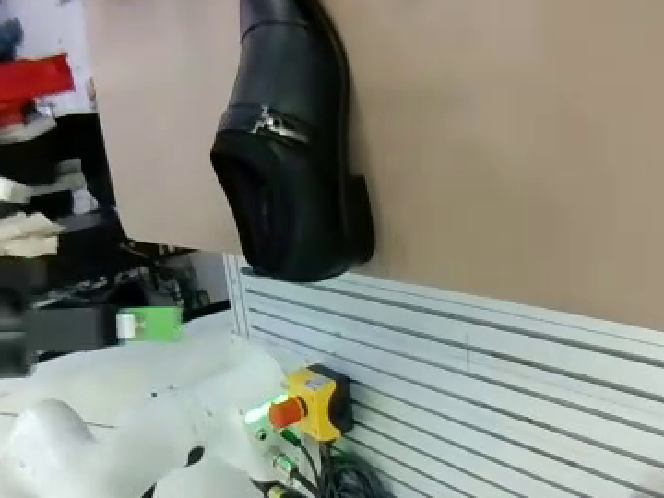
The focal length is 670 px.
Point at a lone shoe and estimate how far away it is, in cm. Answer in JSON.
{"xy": [292, 120], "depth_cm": 47.8}
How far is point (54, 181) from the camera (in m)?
2.054
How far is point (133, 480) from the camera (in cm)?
86.7
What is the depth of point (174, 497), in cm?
133.9
